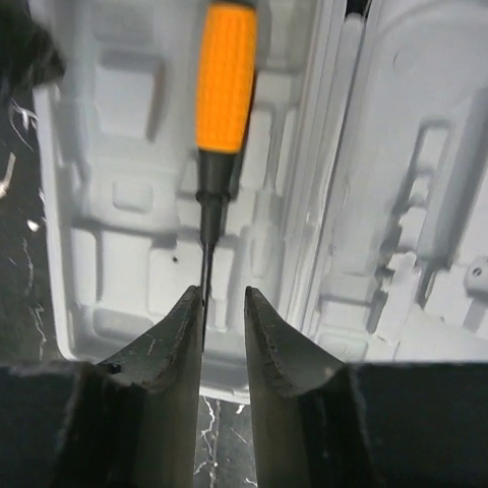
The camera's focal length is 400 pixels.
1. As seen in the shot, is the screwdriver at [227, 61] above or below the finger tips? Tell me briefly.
In the shot, the screwdriver at [227, 61] is above the finger tips.
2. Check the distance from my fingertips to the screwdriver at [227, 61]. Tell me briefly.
About 9.0 cm straight-line.
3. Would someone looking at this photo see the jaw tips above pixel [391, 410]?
Yes.
